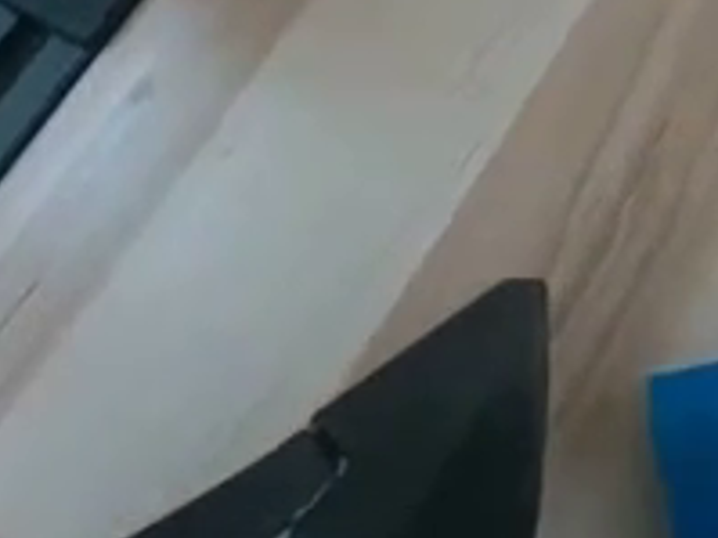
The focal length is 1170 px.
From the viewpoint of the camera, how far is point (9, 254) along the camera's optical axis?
0.102 metres

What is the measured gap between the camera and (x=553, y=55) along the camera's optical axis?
0.288 feet

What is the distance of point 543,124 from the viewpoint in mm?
87

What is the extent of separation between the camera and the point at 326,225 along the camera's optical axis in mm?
92

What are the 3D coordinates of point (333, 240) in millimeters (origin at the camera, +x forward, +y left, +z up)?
(91, 2, 2)

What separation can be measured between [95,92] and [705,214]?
0.052 meters

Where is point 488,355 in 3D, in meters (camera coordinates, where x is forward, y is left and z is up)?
(0.071, -0.008, -0.005)

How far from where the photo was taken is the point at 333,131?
93 millimetres

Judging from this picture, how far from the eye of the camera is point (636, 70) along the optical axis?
8.4 centimetres

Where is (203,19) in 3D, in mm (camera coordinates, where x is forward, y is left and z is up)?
(100, 12, 21)

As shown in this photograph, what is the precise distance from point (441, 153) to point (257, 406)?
2.3 cm

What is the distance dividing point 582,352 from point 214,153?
3.4 cm

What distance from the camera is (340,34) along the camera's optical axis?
0.095 m

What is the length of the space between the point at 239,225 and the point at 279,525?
0.042 m

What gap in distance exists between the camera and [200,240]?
9.5cm

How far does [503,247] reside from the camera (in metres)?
0.086
